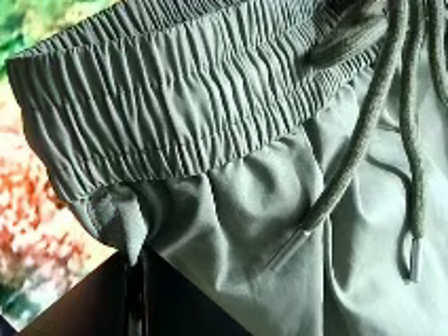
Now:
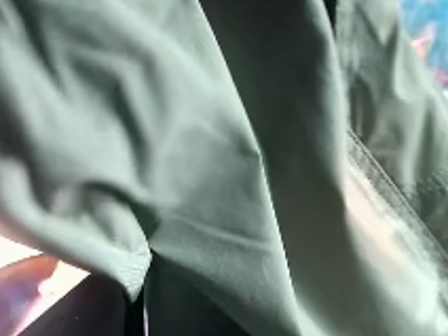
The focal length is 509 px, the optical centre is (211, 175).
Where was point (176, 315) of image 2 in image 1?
on the gripper
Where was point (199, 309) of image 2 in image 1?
on the gripper
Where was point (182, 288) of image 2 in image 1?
on the gripper
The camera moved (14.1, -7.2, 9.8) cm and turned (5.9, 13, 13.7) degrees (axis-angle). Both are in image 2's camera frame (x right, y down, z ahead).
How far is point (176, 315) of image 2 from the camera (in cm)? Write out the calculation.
Match in image 1: it moves with the camera, so can't triangulate
Depth ~ 11.1 cm
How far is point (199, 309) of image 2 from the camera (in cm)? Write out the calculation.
Match in image 1: it moves with the camera, so can't triangulate
Depth ~ 11.4 cm
